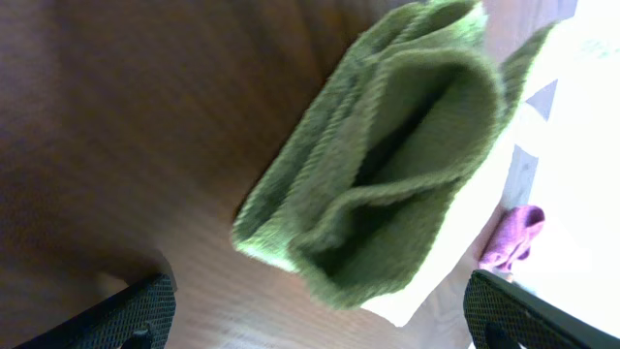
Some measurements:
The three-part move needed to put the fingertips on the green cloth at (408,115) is 2.9 centimeters to the right, 4.7 centimeters up and 2.1 centimeters forward.
